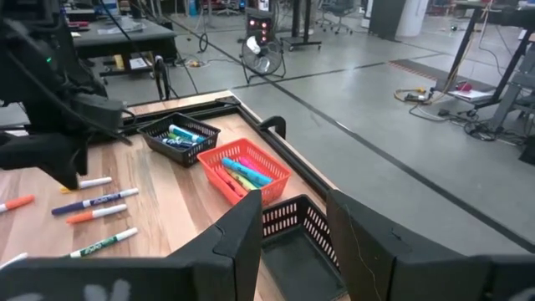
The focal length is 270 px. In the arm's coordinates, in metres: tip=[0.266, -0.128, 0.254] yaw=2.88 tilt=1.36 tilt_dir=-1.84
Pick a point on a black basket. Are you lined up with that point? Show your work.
Black basket: pixel (288, 238)
Where the gripper would land if it went straight down: below the picture
Error right in the picture ≈ 0.037 m
Error up in the picture ≈ 0.201 m
Picture right, in the arm's axes = (cos(yaw), sin(yaw)) = (cos(2.88), sin(2.88)) = (-0.966, 0.259)
Picture up, in the arm's axes = (-sin(yaw), cos(yaw)) = (-0.259, -0.966)
Move = error right × picture right + error up × picture up = 0.037 × (-0.966, 0.259) + 0.201 × (-0.259, -0.966) = (-0.088, -0.185) m
Target = tip + move = (0.266, -0.128) + (-0.088, -0.185) = (0.178, -0.313) m
Distance to move = √((-0.088)² + (-0.185)²) = 0.205 m
Lined up (within 0.02 m)? 0.205 ≥ 0.02, so no
